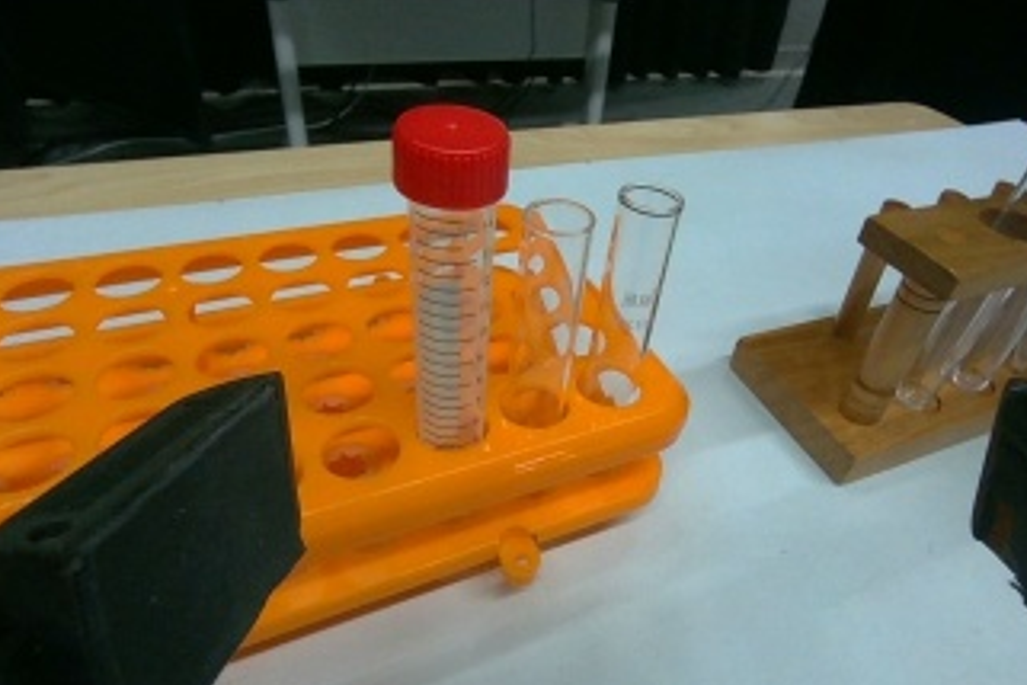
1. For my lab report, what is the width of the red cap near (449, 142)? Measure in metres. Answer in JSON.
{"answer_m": 0.019}
